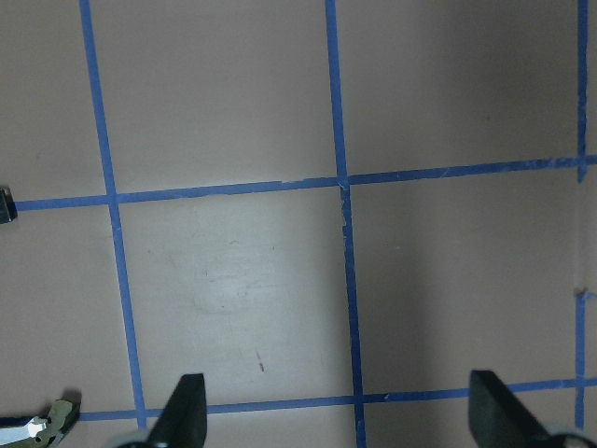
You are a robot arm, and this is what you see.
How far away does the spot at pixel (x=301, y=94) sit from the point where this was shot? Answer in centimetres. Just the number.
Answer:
43.0
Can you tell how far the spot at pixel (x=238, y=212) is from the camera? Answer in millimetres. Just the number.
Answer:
447
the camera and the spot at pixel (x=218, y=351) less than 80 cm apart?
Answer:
Yes.
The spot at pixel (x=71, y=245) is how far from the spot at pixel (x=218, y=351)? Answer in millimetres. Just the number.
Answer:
191
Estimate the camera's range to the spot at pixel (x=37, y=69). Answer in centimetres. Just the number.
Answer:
42.8
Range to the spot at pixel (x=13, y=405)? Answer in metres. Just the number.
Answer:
0.477
